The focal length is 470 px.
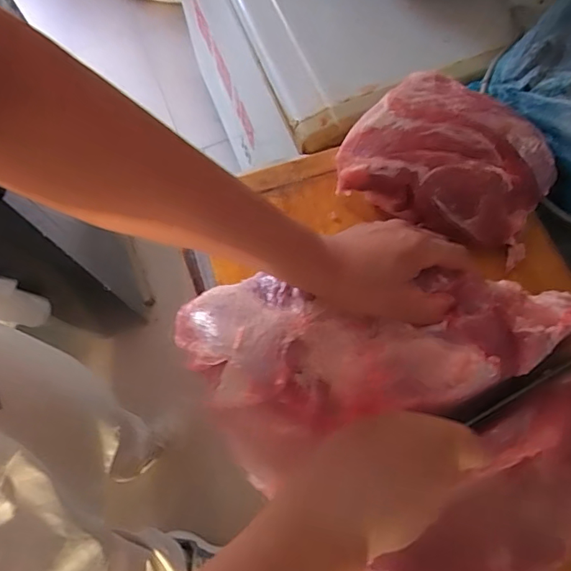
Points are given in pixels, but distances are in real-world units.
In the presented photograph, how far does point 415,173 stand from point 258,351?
0.24 metres

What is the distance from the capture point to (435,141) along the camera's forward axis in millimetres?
474

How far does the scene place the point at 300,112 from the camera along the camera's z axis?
1.974 ft

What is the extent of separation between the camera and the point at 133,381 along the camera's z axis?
1.41 metres

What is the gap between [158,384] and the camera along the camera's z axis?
4.661 ft

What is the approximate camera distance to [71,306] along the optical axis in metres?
1.19

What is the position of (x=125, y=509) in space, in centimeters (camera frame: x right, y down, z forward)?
(-44.0, 61.6, 130.5)

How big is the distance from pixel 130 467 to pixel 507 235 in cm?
91.6

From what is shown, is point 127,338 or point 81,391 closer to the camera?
point 81,391

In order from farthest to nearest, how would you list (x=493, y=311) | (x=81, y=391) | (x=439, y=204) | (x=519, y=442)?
(x=81, y=391) → (x=439, y=204) → (x=493, y=311) → (x=519, y=442)

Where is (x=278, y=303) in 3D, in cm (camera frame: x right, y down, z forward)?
(-0.7, 1.6, 42.4)

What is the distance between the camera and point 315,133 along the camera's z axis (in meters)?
0.59

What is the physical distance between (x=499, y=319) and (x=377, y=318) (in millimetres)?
115

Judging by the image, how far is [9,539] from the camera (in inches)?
20.44

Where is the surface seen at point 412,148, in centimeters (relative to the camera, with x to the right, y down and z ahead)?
(12.7, -13.7, 47.1)

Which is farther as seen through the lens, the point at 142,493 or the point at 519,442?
the point at 142,493

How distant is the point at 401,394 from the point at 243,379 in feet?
0.41

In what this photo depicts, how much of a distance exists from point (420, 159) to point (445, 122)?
0.172 ft

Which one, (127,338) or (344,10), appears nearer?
(344,10)

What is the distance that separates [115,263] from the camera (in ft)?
4.10

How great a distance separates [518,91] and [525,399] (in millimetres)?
353

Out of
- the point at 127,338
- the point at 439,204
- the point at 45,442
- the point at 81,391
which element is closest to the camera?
the point at 439,204

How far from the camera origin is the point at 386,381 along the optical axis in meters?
0.38
